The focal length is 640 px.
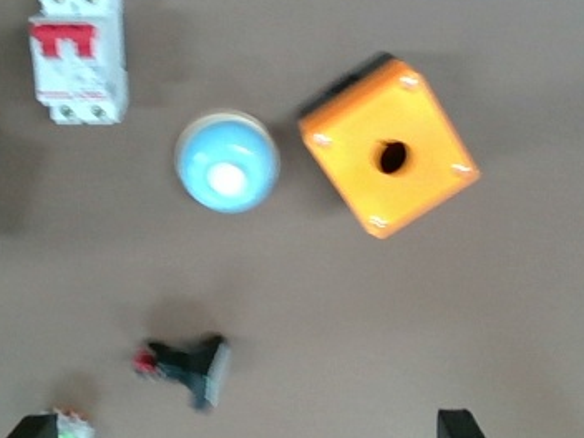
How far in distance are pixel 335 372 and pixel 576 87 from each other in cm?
27.6

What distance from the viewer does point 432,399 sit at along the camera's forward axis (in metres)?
0.53

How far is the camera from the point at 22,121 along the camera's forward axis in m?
0.41

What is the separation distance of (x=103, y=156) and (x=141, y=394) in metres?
0.20

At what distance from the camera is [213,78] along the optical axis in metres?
0.41

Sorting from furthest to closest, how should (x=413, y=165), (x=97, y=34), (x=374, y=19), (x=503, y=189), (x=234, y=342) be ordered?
1. (x=234, y=342)
2. (x=503, y=189)
3. (x=374, y=19)
4. (x=413, y=165)
5. (x=97, y=34)

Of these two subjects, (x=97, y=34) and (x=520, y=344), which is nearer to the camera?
(x=97, y=34)

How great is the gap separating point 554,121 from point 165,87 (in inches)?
10.43

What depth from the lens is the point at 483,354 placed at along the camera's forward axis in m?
0.52

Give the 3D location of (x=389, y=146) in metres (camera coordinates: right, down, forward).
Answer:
(0.057, -0.043, 0.379)

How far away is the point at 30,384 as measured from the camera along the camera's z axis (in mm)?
494

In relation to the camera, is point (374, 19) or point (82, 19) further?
point (374, 19)

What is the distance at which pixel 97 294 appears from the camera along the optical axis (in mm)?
466

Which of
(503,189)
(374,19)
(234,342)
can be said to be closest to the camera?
(374,19)

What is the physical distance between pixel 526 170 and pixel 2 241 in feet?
1.21

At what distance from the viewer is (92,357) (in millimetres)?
489

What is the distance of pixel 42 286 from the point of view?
0.46 meters

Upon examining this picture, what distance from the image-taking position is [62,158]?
42.1cm

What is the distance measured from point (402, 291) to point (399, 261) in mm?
26

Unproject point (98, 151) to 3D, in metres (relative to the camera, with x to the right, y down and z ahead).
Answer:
(-0.127, -0.045, 0.421)

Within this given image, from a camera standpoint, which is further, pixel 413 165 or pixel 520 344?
pixel 520 344

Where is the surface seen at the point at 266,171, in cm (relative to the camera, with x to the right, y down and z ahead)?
(-1.6, -3.0, 40.2)

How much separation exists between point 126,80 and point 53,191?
0.09 meters
